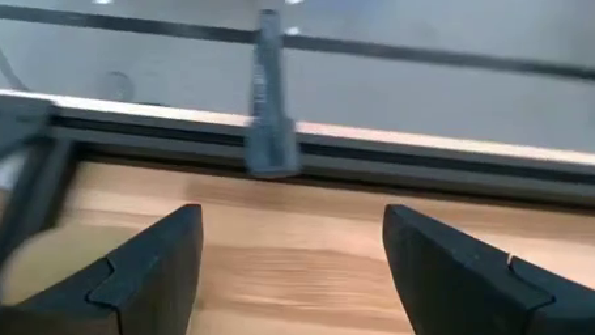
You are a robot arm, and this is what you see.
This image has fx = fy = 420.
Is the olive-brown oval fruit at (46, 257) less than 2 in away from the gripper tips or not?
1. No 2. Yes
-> 1. No
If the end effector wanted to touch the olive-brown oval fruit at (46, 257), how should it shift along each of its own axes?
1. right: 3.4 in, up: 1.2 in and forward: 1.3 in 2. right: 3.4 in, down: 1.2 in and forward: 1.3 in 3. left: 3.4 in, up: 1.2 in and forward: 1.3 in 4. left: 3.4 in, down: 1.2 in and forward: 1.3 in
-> 4. left: 3.4 in, down: 1.2 in and forward: 1.3 in
